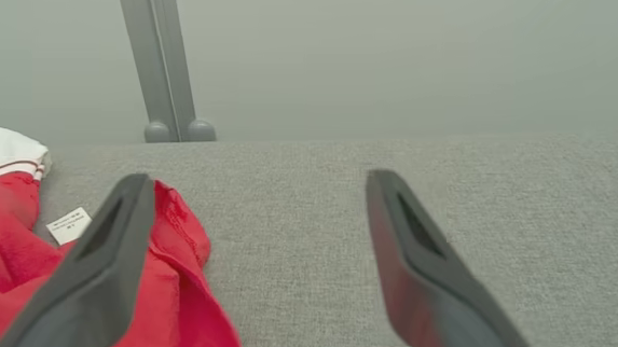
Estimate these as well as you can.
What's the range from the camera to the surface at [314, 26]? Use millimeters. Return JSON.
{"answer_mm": 679}

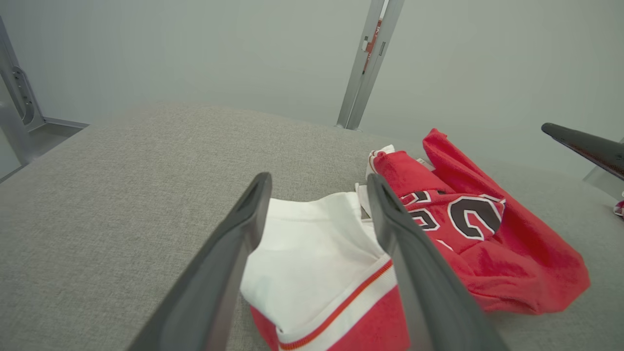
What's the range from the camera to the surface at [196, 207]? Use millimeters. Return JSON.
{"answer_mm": 226}

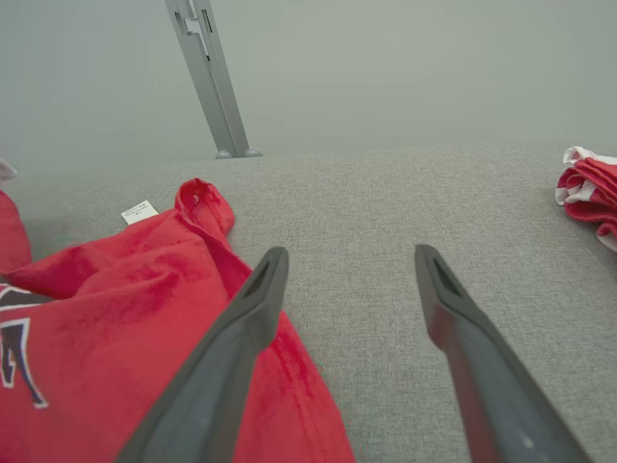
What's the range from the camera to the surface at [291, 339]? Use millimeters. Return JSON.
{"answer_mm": 177}

